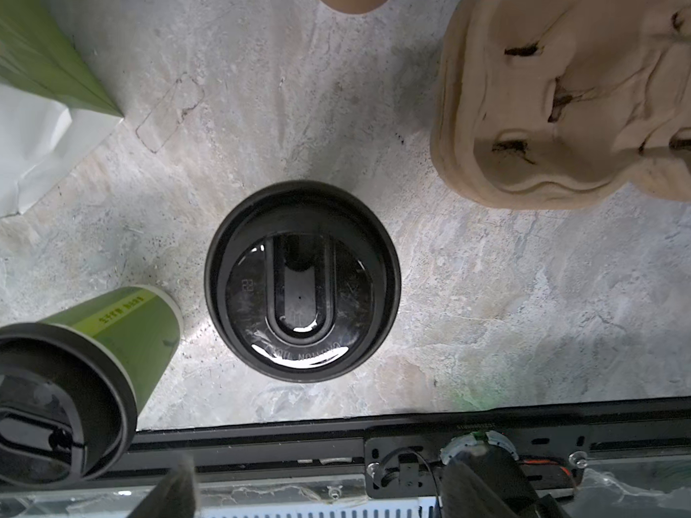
Question: Which horizontal way, in image terms, does the brown cup carrier need to be moved to align with the gripper?
Answer: left

Question: Where the brown cup carrier is the reference, is the black sip lid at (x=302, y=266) right or left of it in the photo?
Answer: left

Question: In the image, to move the brown cup carrier to the black sip lid, is the direction down or up?
Answer: down

